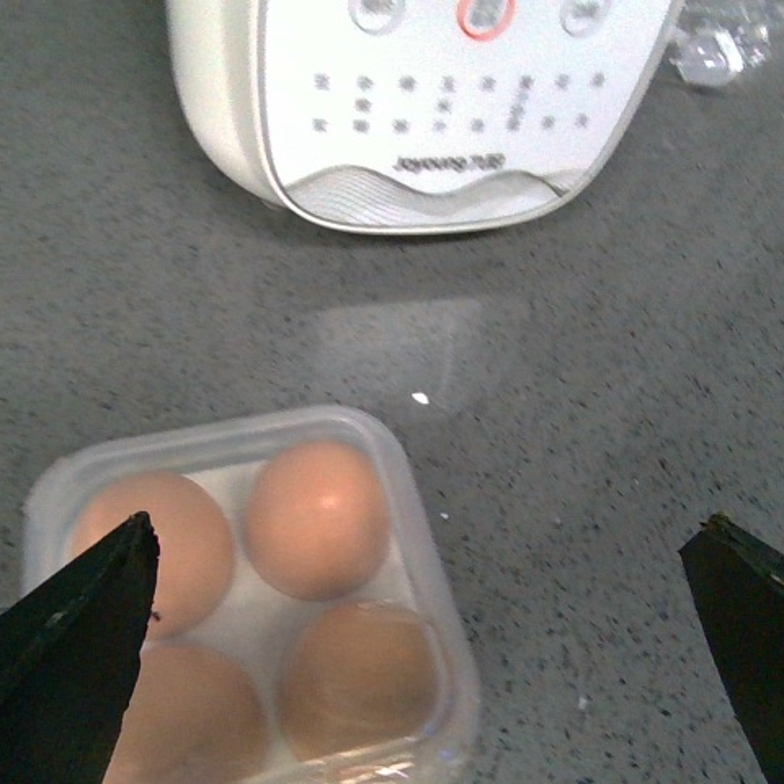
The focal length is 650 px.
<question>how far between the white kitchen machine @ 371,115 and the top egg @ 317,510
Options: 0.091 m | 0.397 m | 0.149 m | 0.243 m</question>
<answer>0.149 m</answer>
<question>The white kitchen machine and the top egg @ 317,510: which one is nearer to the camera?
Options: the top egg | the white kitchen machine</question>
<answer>the top egg</answer>
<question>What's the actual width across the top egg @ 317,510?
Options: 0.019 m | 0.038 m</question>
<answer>0.038 m</answer>
